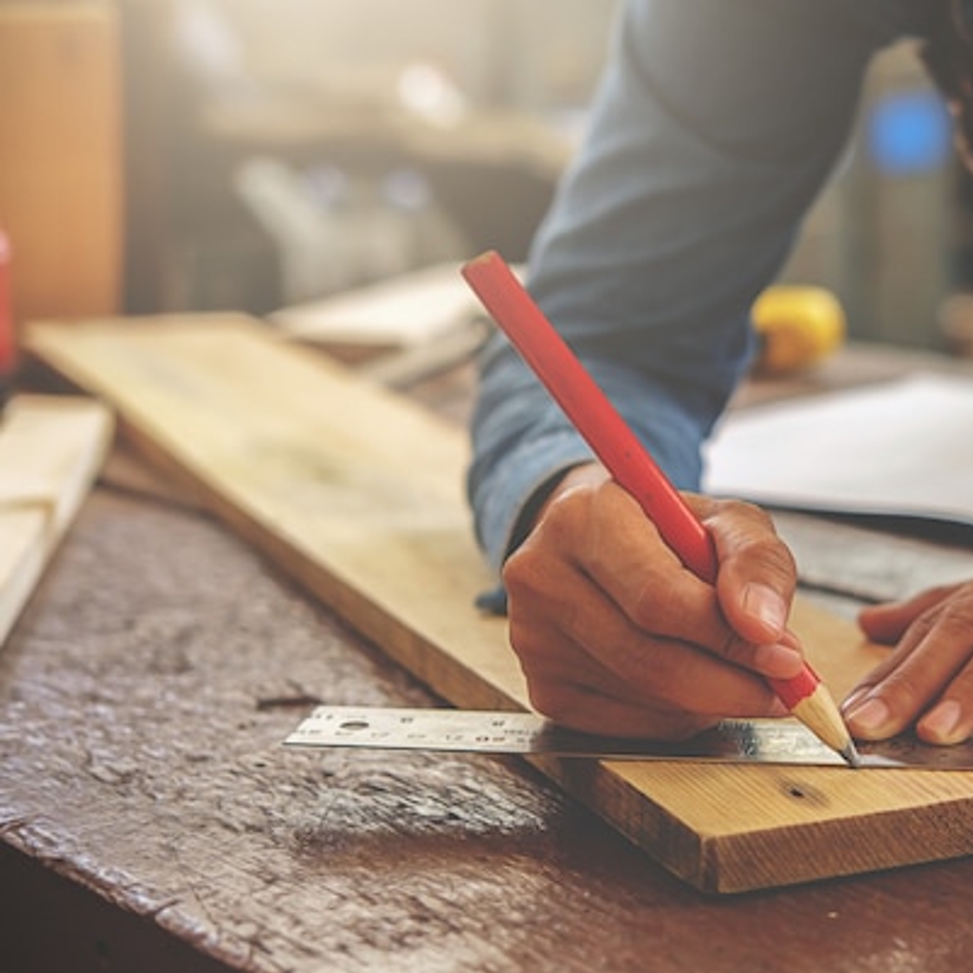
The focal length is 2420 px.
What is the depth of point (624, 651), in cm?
63.3
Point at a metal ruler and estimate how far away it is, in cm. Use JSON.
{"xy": [721, 743], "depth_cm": 64.8}
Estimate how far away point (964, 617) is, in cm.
67.7
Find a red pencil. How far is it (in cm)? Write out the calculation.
Pixel: (629, 467)
Opposite edges: (479, 258), (857, 763)
Apparent span = sqrt((857 - 479)^2 + (763 - 258)^2) = 631 px
Physical span: about 16.7 cm
Depth = focal length * physical span / apparent span = 2420 * 16.7 / 631 = 64.0 cm
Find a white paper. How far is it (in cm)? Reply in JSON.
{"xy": [964, 457], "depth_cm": 109.2}
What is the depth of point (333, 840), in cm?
62.0
